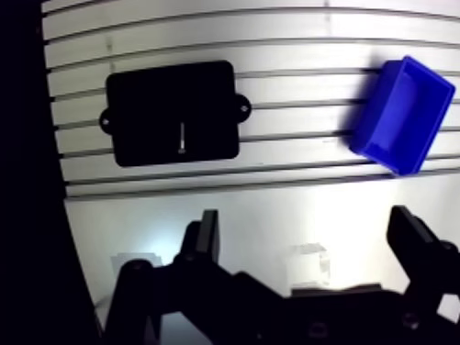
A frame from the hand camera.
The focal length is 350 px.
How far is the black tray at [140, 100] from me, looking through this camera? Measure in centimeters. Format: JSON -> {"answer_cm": 51.7}
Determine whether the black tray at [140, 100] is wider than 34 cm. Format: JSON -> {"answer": false}
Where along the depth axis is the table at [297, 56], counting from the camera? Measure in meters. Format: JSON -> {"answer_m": 0.515}
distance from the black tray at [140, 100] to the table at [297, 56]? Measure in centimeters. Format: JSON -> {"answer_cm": 24.9}
